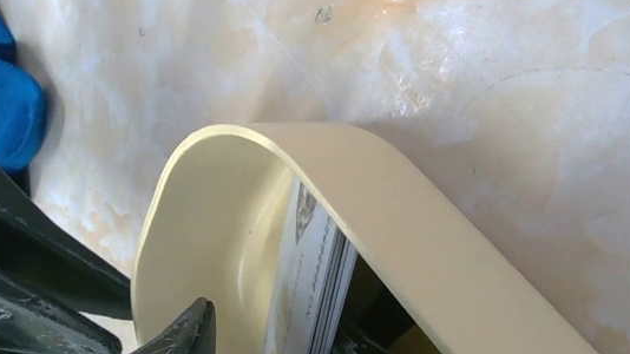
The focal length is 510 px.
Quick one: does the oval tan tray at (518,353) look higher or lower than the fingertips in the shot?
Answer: lower
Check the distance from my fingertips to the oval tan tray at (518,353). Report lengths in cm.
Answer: 7.8 cm
